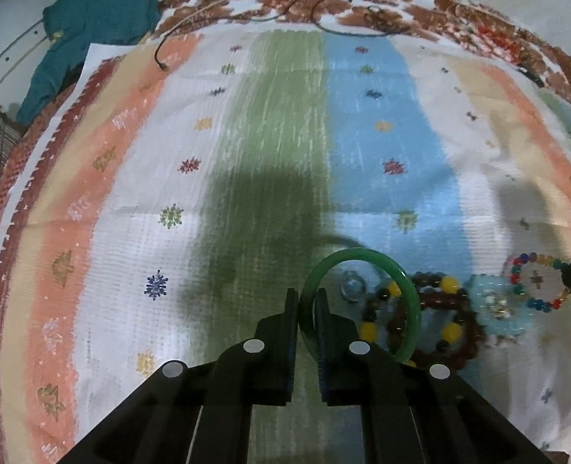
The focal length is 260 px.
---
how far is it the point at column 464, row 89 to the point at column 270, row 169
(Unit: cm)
33.7 centimetres

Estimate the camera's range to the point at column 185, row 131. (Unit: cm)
25.4 centimetres

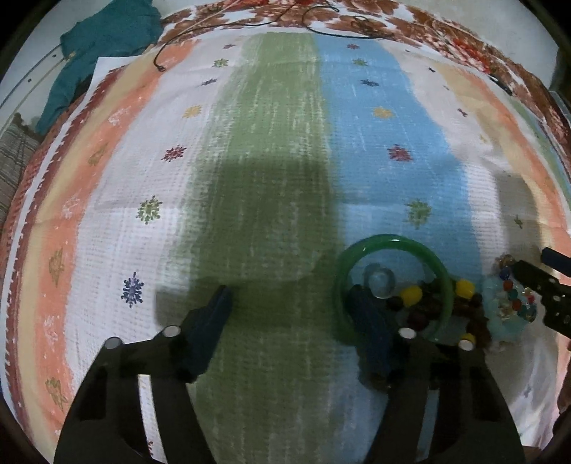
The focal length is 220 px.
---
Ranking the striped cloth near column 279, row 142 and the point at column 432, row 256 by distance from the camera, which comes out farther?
the striped cloth near column 279, row 142

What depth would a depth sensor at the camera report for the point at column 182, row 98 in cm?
19.5 centimetres

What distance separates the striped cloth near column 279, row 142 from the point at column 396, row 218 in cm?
10.4 centimetres

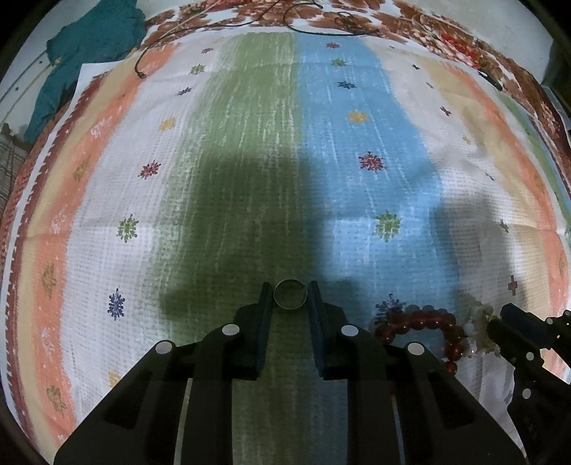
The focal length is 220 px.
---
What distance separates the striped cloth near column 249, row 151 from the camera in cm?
16.4 centimetres

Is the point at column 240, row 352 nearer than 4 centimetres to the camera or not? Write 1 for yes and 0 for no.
0

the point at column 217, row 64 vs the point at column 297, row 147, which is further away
the point at column 217, row 64

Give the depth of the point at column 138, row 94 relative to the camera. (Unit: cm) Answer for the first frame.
30.6 centimetres

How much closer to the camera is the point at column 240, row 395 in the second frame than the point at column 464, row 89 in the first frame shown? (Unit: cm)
19.1 centimetres

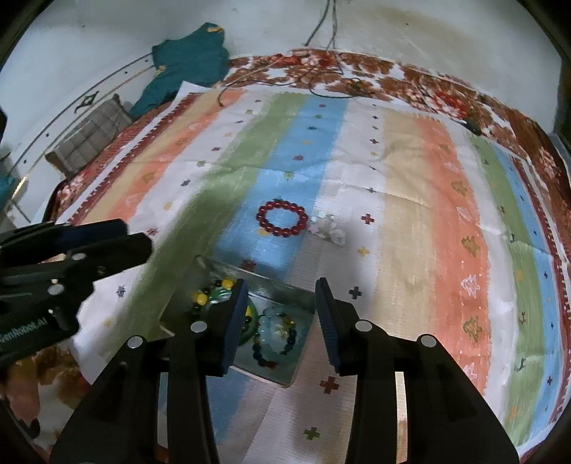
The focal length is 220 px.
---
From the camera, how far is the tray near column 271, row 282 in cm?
21.2 centimetres

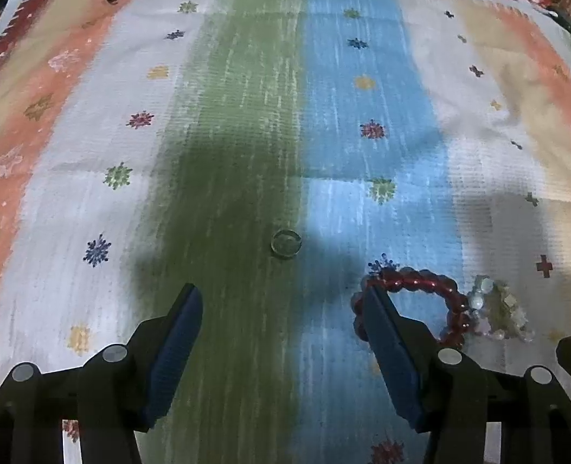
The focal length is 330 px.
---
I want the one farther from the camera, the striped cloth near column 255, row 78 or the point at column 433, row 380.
the striped cloth near column 255, row 78

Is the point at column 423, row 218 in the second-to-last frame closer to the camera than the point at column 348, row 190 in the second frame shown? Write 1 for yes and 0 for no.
0

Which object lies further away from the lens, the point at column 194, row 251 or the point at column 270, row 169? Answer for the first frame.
the point at column 270, row 169

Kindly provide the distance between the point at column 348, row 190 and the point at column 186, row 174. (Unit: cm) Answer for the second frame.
12.0 centimetres

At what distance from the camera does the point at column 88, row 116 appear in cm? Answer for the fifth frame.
24.4 centimetres

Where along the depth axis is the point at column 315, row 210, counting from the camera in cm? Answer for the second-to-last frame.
32.9 centimetres

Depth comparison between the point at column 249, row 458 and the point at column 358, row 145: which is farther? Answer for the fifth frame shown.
the point at column 358, row 145

